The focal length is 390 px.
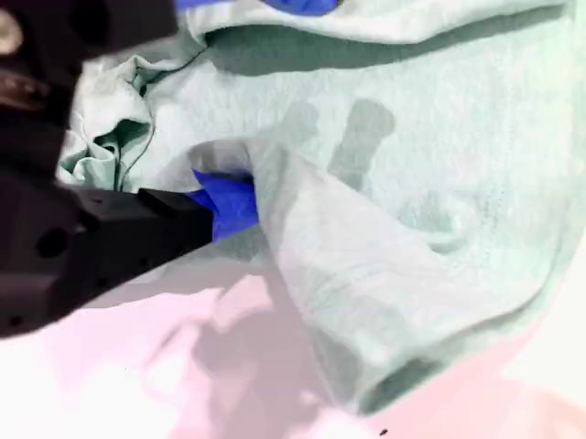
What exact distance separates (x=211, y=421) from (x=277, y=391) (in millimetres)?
27

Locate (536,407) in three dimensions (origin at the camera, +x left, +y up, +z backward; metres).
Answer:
(-0.047, -0.045, -0.085)

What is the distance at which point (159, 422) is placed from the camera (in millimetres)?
133

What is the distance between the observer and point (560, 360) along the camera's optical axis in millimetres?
85

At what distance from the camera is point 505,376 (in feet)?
0.292

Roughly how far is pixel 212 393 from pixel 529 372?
90mm

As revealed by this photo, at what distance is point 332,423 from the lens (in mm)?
105

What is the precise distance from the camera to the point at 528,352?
0.088 metres

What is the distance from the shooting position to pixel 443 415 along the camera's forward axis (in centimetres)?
9.4

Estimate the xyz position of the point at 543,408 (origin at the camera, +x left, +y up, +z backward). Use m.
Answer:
(-0.048, -0.045, -0.084)

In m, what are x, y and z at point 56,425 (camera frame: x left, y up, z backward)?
(0.103, -0.095, -0.163)

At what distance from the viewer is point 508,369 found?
3.50 inches

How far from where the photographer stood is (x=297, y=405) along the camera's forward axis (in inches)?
4.36

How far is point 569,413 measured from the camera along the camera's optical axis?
8.1 centimetres
